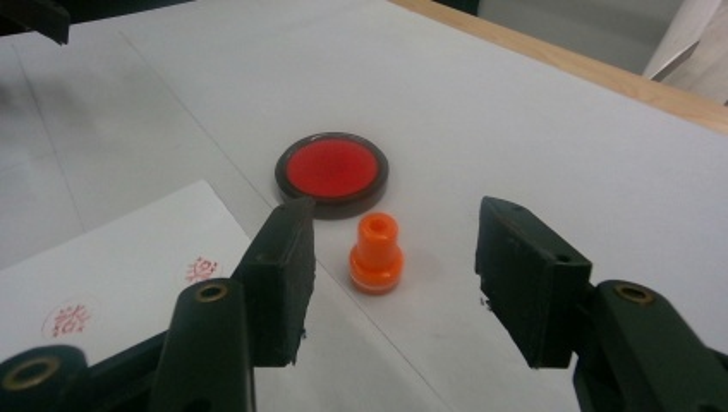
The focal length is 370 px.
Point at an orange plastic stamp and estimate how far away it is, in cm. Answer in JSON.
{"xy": [375, 258], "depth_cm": 16.7}
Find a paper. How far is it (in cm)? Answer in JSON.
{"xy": [90, 294], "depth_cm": 18.0}
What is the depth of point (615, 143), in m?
0.268
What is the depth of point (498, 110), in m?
0.297
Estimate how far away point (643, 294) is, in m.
0.066
